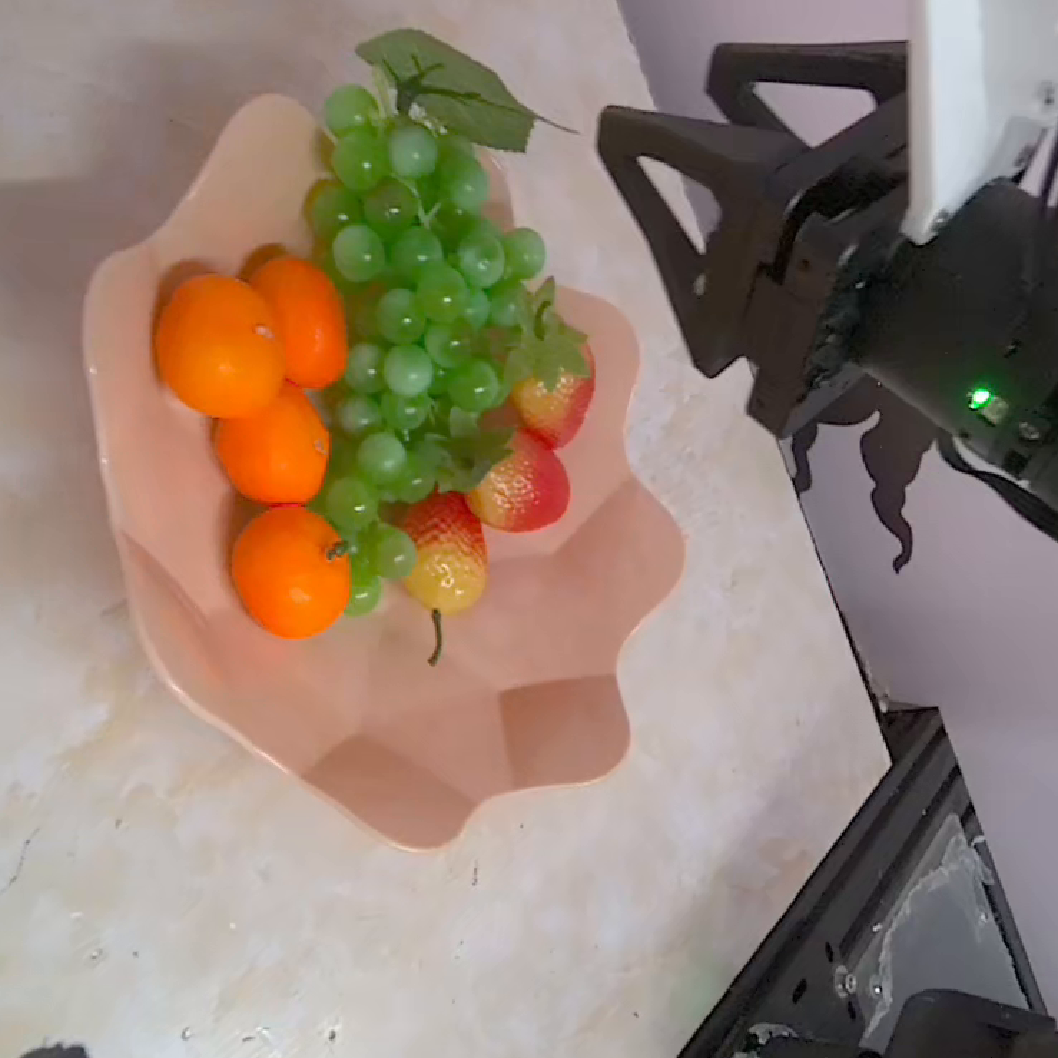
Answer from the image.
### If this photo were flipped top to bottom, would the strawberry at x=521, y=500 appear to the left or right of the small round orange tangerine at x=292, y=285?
Right.

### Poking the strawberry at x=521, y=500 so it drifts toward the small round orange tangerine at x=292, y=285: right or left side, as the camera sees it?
Right.

